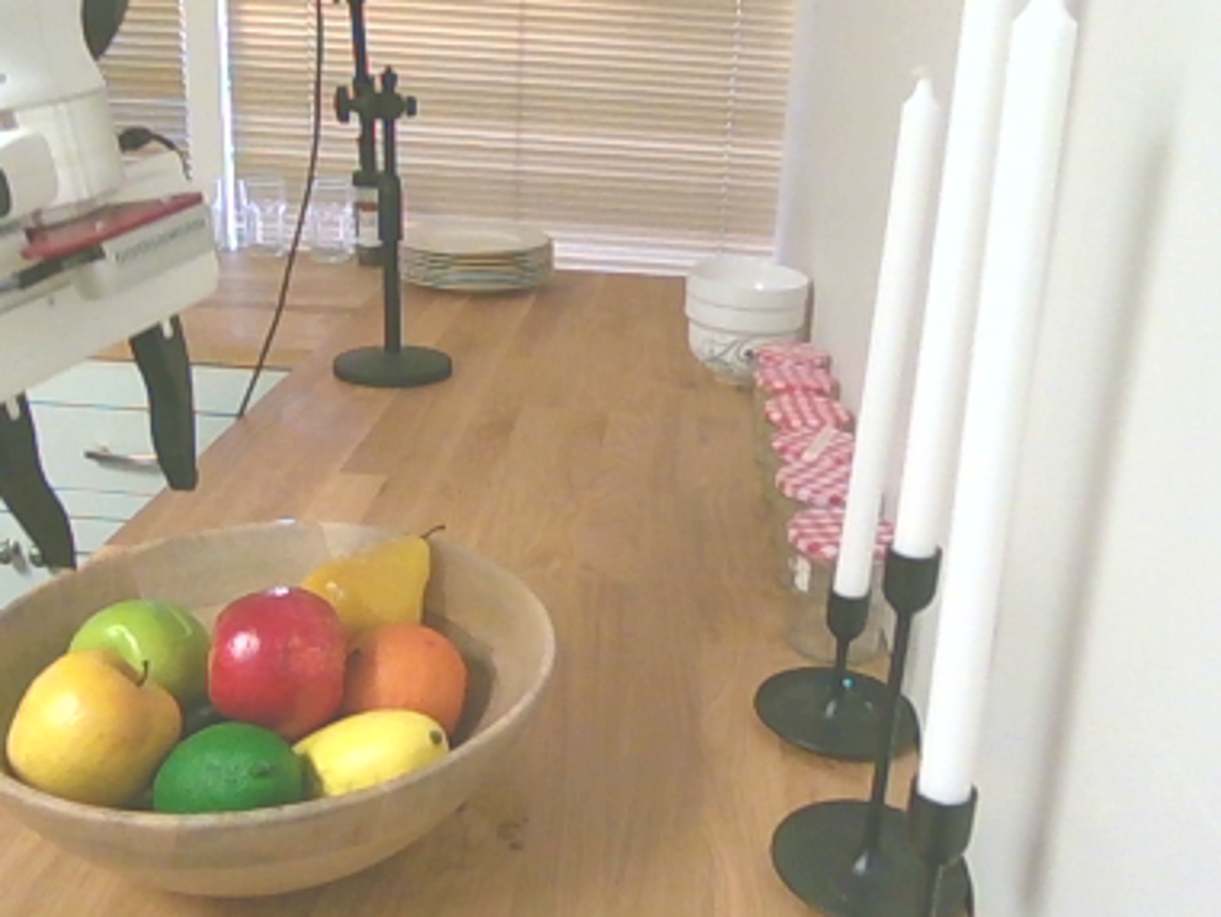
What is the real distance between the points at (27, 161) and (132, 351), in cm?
14.2
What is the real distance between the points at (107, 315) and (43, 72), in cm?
12.5
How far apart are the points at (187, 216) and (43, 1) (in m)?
0.15
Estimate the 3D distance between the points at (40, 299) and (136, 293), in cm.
6.1
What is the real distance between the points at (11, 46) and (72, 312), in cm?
12.6
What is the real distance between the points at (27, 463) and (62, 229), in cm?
11.2
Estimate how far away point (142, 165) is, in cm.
65.9
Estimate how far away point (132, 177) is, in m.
0.64
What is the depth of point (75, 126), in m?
0.57
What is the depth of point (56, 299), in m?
0.60
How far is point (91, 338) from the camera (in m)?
0.62
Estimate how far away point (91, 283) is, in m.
0.62
